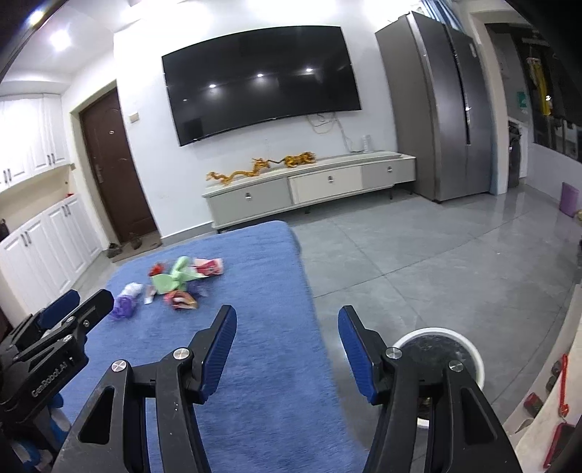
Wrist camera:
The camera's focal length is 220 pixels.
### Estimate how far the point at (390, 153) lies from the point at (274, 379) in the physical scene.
around 2.00m

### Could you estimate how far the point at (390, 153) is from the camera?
around 1.68m

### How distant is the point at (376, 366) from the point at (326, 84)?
around 1.98m

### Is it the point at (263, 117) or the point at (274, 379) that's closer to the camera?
the point at (274, 379)

